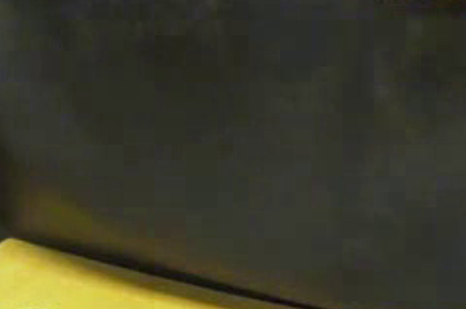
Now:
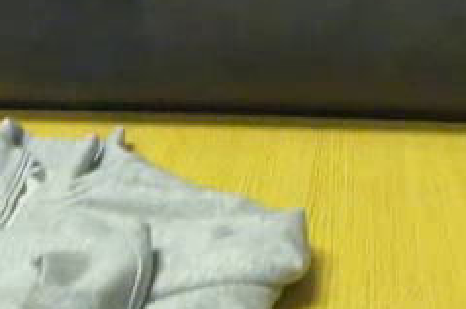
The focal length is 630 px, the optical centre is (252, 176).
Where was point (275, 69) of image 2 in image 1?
out of view
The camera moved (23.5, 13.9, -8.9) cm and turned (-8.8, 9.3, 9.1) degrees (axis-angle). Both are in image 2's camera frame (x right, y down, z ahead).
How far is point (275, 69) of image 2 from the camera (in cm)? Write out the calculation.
Same point in image 1: out of view, so can't triangulate
Depth ≈ 62.6 cm
